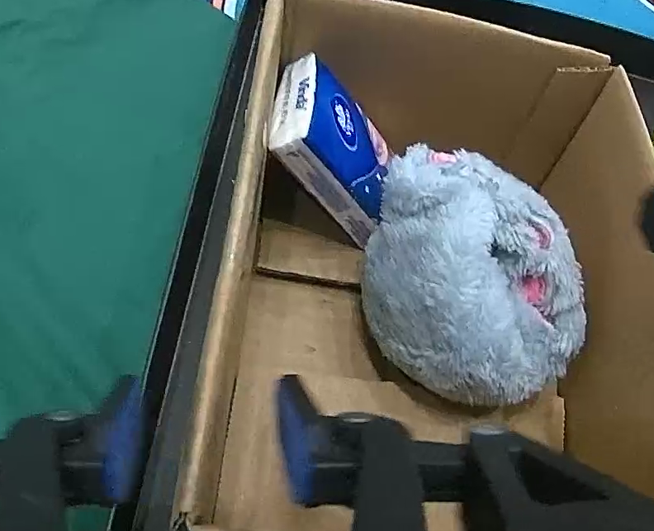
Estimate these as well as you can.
Checking: how far is the spot at pixel (642,400) from my camera right now, in millimeters? 194 millimetres
Checking: how far is the spot at pixel (302,414) from my camera right now, in millimeters? 112 millimetres
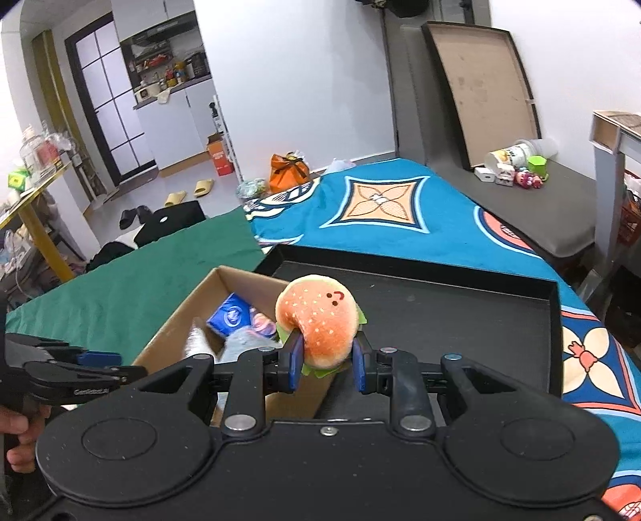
Checking: how far is the spot at pixel (151,81) from my camera right now, in millimeters? 2072 millimetres
Checking: how far is the spot at pixel (575,229) from my camera right now, in millimeters? 441 millimetres
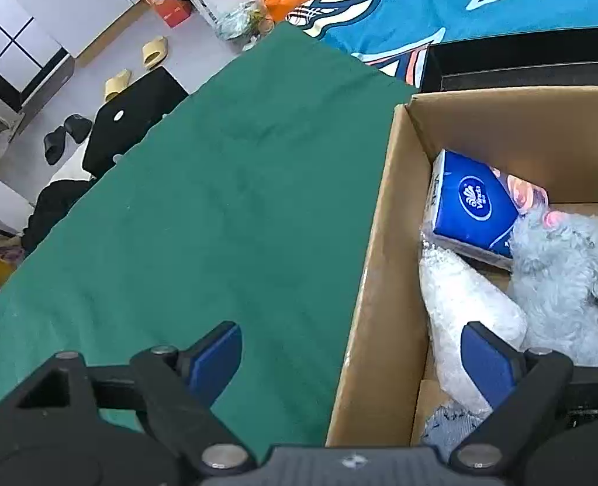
Checking: how far is the spot at pixel (163,1) from my camera right now, in millimeters? 1692 millimetres
Checking: how far is the spot at pixel (56,188) from my camera right now, in millimeters? 1134 millimetres
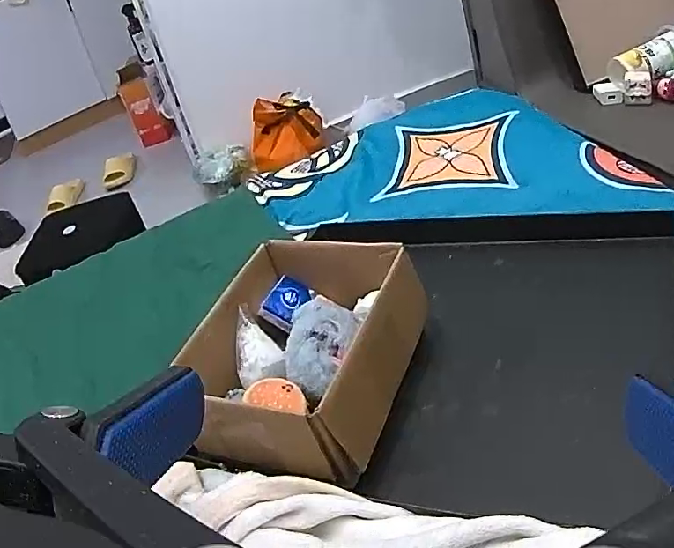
Checking: how far is the spot at pixel (95,33) from my camera right now, in millimeters? 2650 millimetres
Checking: how far is the spot at pixel (600,289) from my camera right now, in millimeters? 596 millimetres
